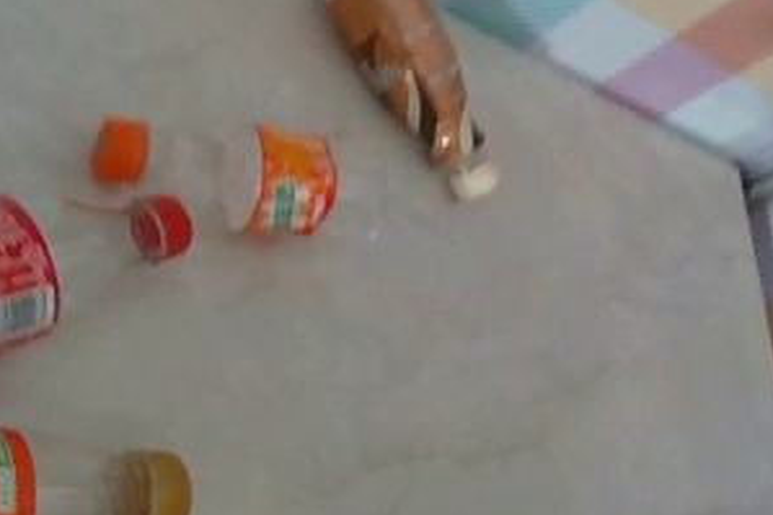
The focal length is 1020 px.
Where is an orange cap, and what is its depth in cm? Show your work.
Position in the image: (122, 148)
Edge pixels: (120, 117), (120, 182)
Size in the image = 182 − 117 = 65 px
True size ≈ 3.0 cm
Depth = focal length × true size / size in the image = 1020 × 3.0 / 65 = 47.1 cm
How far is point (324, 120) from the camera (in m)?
0.617
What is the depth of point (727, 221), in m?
0.944
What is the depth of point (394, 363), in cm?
58.9
